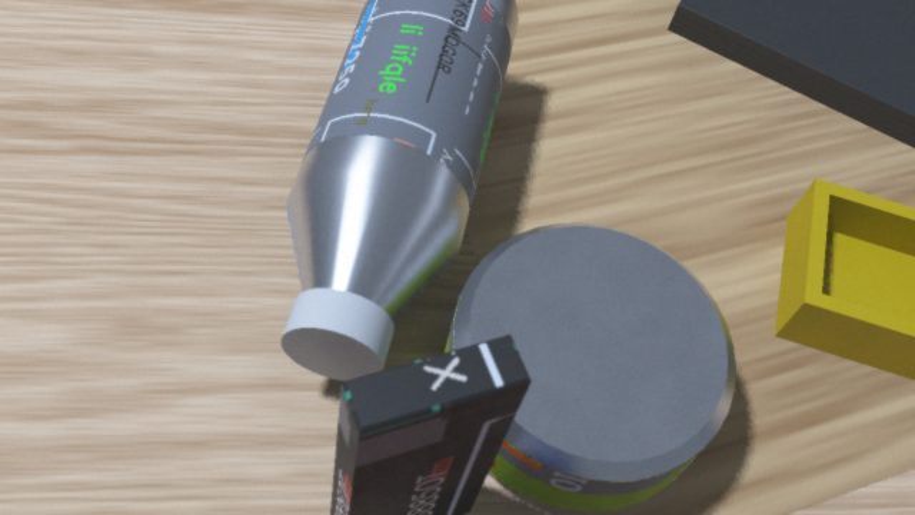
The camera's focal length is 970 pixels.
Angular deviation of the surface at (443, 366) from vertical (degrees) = 90
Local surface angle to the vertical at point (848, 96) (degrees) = 0
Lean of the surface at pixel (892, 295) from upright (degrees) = 90
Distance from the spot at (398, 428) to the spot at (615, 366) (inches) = 3.7
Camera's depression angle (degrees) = 57
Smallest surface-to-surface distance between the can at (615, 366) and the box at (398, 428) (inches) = 0.3
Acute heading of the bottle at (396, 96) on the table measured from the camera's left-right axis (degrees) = 78
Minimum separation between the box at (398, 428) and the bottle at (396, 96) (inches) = 1.1
